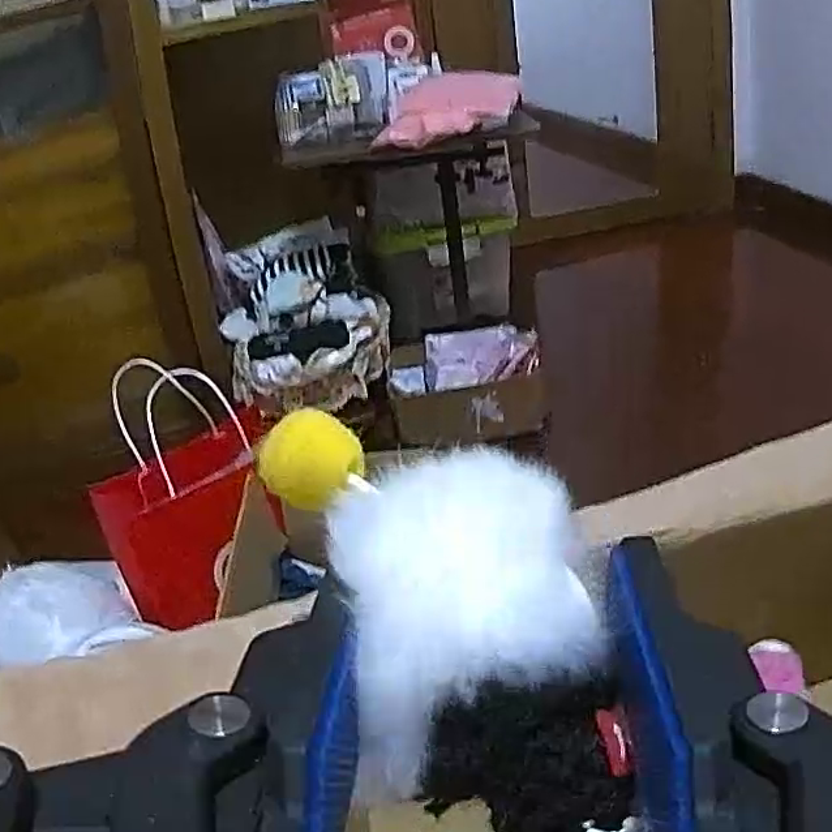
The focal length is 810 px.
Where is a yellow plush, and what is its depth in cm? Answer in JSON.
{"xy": [313, 454], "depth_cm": 12.2}
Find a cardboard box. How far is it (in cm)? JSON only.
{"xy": [509, 407], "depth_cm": 124.4}
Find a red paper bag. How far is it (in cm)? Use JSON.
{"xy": [168, 514], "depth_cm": 73.2}
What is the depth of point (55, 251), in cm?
113.0
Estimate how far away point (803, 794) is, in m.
0.062
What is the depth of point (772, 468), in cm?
44.5
